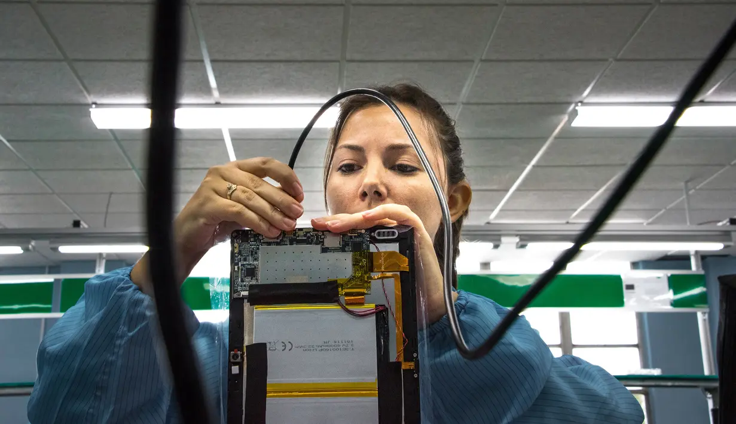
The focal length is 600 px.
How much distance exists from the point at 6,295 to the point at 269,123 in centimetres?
223

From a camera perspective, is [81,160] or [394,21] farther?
[81,160]

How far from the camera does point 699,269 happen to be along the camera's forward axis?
5301mm

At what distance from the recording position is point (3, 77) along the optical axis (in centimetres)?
321

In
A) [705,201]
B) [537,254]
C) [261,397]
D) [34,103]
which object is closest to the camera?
[261,397]

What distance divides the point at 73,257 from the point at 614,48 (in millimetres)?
6539

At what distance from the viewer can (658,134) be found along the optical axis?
0.23 metres

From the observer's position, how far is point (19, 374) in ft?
23.6

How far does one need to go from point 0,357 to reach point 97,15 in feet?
20.5

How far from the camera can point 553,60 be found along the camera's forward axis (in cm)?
313

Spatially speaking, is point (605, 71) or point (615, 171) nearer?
point (605, 71)

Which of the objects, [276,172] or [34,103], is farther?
[34,103]

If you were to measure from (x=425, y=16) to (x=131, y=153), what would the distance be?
94.7 inches

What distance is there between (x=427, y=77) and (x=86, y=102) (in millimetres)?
1966

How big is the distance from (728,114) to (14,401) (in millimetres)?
7822

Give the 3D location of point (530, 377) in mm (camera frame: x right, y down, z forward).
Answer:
(189, 192, 691)

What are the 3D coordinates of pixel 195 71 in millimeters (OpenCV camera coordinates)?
(-919, -745, 3170)

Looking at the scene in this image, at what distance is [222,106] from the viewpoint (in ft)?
11.6

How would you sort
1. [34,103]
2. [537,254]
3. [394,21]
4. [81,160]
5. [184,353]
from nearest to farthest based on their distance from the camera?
[184,353]
[394,21]
[34,103]
[81,160]
[537,254]

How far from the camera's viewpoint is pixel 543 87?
3.38m

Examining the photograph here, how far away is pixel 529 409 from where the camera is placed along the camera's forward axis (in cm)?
73

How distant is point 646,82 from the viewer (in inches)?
132

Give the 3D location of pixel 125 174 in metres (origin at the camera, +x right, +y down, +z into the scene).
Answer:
(-1.87, -0.29, 4.61)
